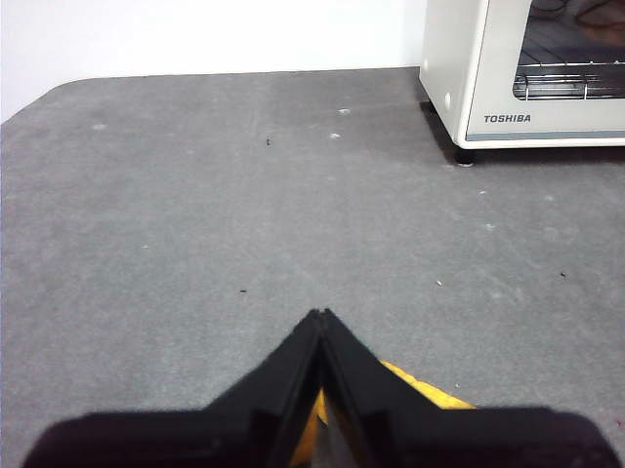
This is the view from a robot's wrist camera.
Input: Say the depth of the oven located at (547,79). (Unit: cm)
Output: 38.1 cm
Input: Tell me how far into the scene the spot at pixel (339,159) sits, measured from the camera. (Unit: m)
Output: 0.463 m
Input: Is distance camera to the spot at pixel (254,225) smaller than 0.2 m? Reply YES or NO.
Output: NO
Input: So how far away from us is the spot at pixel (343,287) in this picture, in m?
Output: 0.304 m
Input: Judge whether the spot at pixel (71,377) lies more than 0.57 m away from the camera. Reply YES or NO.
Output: NO
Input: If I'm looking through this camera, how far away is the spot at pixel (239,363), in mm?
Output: 256 mm
